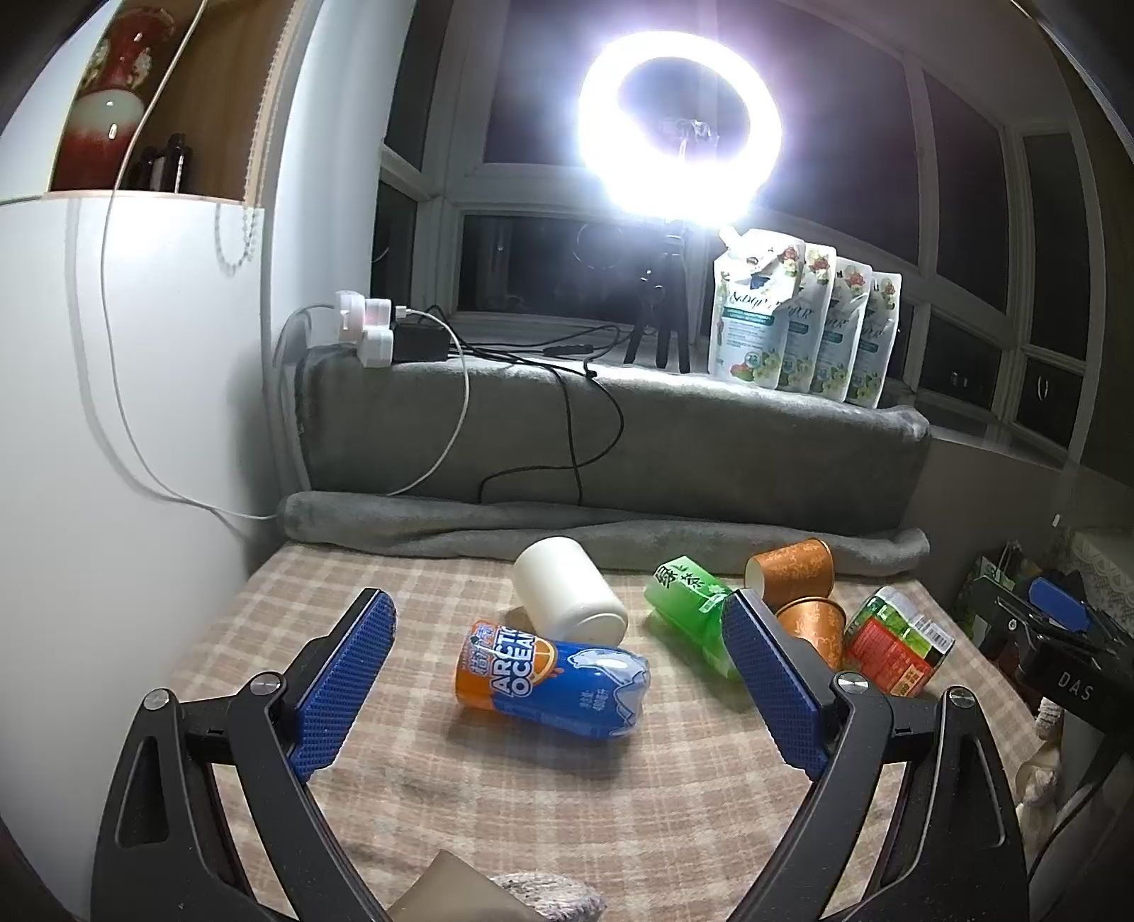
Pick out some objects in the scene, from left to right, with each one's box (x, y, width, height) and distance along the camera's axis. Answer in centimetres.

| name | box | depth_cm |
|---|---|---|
| white power plug | [336, 290, 71, 78] | 41.9 |
| black power adapter | [392, 323, 59, 41] | 43.9 |
| blue orange soda bottle | [455, 621, 195, 118] | 24.8 |
| white refill pouch | [512, 536, 116, 110] | 32.4 |
| ring light | [579, 32, 202, 195] | 43.5 |
| black tripod | [624, 221, 66, 153] | 47.6 |
| green plastic bottle | [644, 557, 95, 122] | 34.9 |
| white refill pouch | [709, 228, 94, 161] | 50.8 |
| orange paper cup | [744, 538, 91, 73] | 38.8 |
| orange paper cup | [776, 597, 70, 74] | 29.8 |
| white refill pouch | [779, 243, 57, 150] | 51.7 |
| white refill pouch | [810, 257, 62, 145] | 52.4 |
| white refill pouch | [847, 272, 55, 137] | 51.6 |

